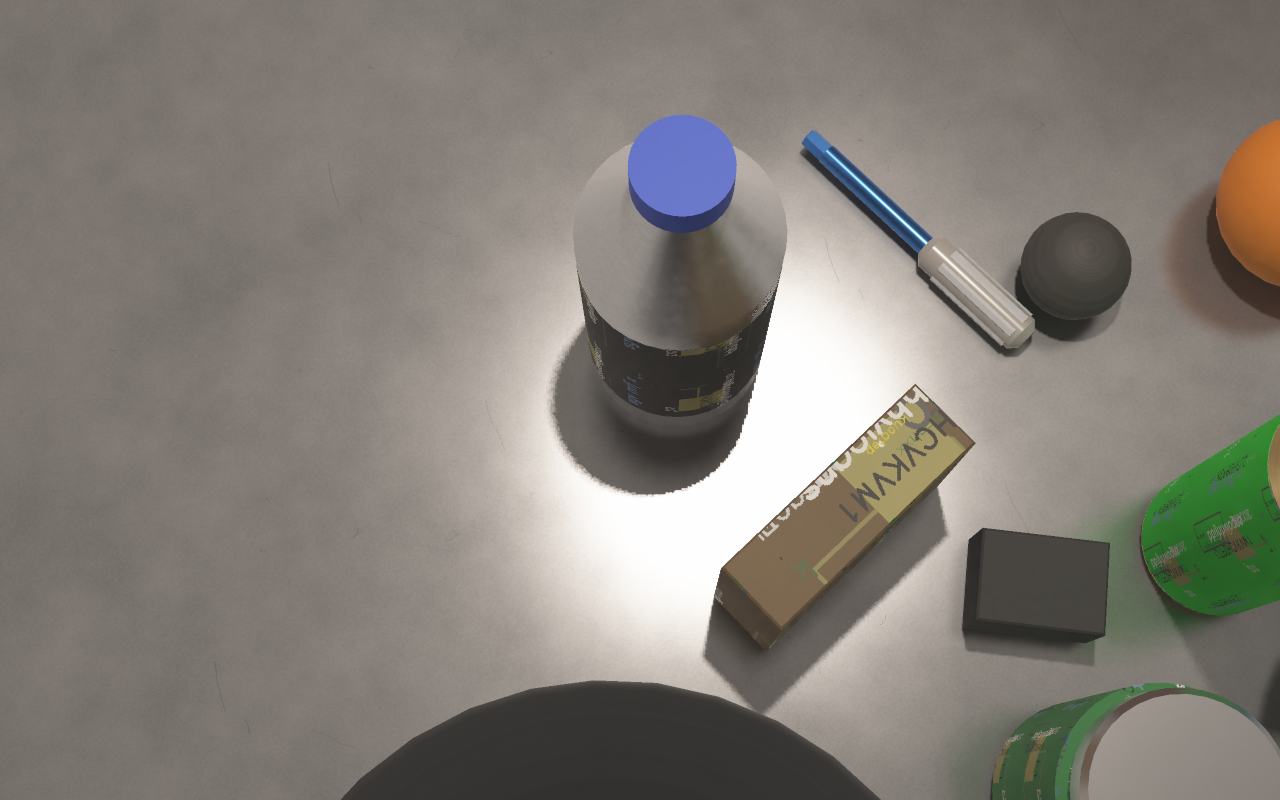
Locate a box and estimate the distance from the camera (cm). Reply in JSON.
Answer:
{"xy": [840, 517], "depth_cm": 51.4}

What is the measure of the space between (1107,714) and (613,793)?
180 millimetres

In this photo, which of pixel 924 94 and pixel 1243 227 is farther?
pixel 924 94

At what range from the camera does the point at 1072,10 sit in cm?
63.8

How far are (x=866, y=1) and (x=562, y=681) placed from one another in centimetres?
29.5

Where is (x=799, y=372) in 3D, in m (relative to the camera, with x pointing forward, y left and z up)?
(0.603, -0.060, 0.010)

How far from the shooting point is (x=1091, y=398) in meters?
0.599

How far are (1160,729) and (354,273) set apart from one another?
33.6cm

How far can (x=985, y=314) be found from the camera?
0.594 m

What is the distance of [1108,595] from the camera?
1.907 ft

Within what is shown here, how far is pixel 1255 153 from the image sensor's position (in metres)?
0.572

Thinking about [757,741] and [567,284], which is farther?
[567,284]

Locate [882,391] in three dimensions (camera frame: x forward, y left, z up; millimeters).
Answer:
(601, -91, 3)

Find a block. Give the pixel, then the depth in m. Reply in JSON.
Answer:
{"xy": [1036, 585], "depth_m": 0.554}

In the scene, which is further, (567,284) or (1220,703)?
(567,284)

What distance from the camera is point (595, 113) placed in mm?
630

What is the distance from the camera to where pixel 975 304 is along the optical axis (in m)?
0.594

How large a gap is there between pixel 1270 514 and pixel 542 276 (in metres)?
0.279

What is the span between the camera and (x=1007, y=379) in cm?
60.2
